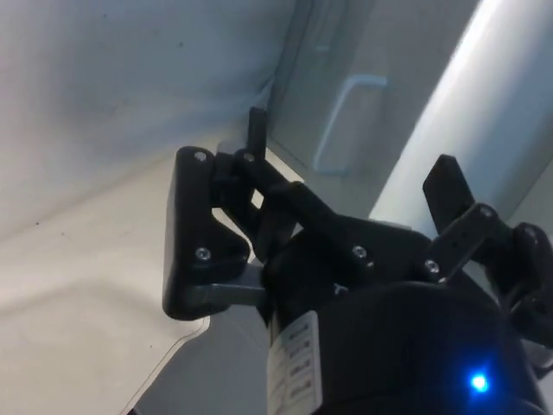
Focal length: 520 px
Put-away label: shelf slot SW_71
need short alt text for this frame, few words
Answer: Black robot gripper near pale sheet and handle
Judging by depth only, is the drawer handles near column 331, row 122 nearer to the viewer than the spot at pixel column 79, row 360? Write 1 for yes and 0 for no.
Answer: 1
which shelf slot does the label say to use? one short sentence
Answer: The label says shelf slot SW_71.
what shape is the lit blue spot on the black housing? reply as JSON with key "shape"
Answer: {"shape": "round"}
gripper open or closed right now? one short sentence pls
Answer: The gripper is open.
